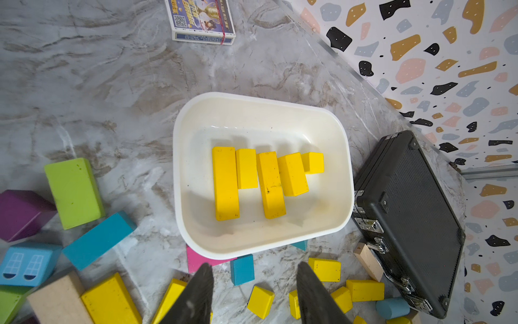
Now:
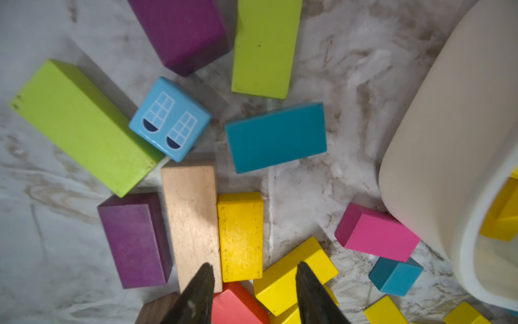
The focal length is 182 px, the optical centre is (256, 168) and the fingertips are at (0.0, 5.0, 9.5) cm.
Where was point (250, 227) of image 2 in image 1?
[113, 297]
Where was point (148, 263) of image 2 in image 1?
out of view
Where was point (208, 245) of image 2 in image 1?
out of view
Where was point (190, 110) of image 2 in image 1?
[36, 253]
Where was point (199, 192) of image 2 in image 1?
[62, 296]
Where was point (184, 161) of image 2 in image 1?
[46, 282]
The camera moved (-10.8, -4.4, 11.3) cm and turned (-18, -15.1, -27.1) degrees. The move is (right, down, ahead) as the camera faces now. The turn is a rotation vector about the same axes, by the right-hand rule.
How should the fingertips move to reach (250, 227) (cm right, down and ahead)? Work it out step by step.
In image 1: (113, 297)
Lens distortion: small
Without the rotation = (113, 297) rotated by (18, 15.1, 27.1) degrees = (167, 166)
Disparity in x = 167 - 250 = -83 px
Pixels from centre = 167 - 256 = -89 px
Depth = (focal length * move right - pixels from centre * move ahead) / disparity = (182 * (-10.8) - (-89) * 11.3) / (-83) = (-1965.6 - (-1005.7)) / (-83) = -959.9 / (-83) = 11.6 cm
Right of the camera ~ -0.3 cm
Down from the camera ~ 3.5 cm
Offset = (right, down, depth) - fingertips = (-0.3, 3.5, 11.6) - (0.0, 5.0, 9.5) = (-0.3, -1.5, 2.1) cm
Is that point where the fingertips would close? no
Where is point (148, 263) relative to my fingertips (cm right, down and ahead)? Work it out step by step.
In image 1: out of view, so can't triangulate
Depth by eye ~ 11.5 cm
Right of the camera ~ -6.8 cm
Down from the camera ~ 5.6 cm
Offset = (right, down, depth) - fingertips = (-6.8, 5.6, 11.5) - (0.0, 5.0, 9.5) = (-6.8, 0.6, 2.0) cm
Is that point where the fingertips would close? no
